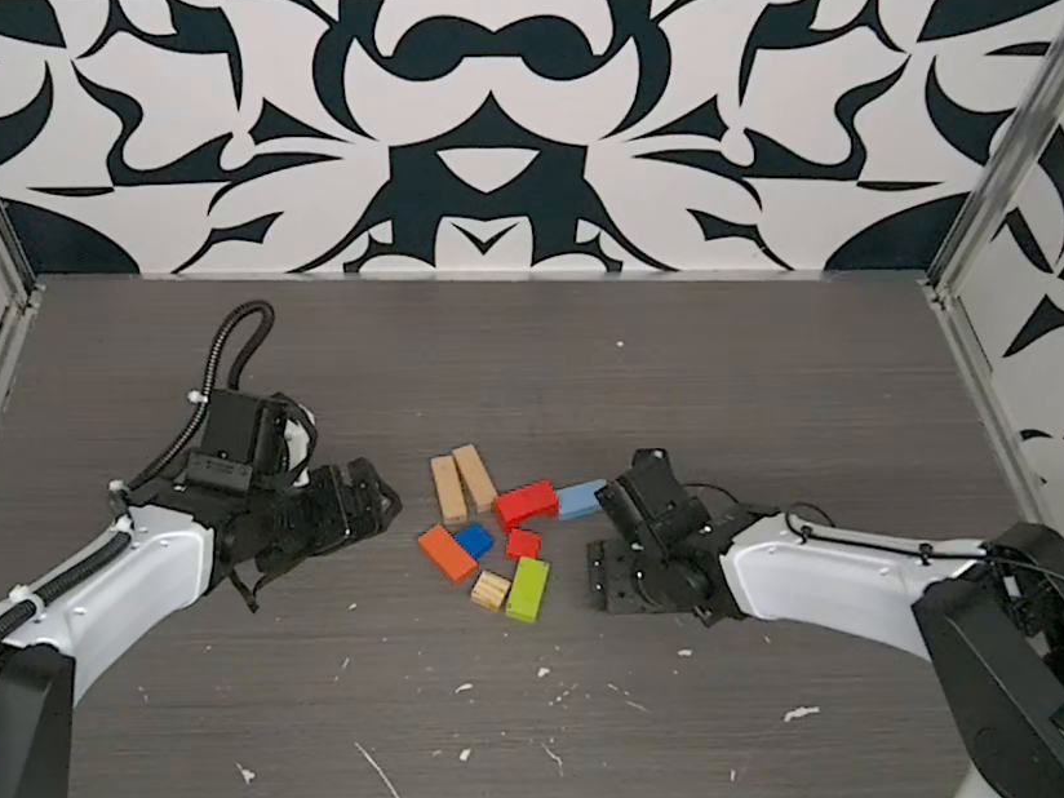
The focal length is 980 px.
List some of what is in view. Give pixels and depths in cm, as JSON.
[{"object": "orange wood block", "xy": [435, 541], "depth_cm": 99.5}, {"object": "red arch wood block", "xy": [530, 502], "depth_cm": 99.9}, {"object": "lime green wood block", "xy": [530, 580], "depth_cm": 95.6}]
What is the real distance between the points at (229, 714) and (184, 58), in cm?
66.7
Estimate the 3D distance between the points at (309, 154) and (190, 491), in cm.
58.6
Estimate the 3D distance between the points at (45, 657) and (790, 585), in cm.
44.6
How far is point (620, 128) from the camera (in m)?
1.124
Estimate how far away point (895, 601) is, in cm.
54.7
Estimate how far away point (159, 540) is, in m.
0.609
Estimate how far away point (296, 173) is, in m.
1.164
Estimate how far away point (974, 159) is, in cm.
115.2
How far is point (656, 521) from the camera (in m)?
0.761
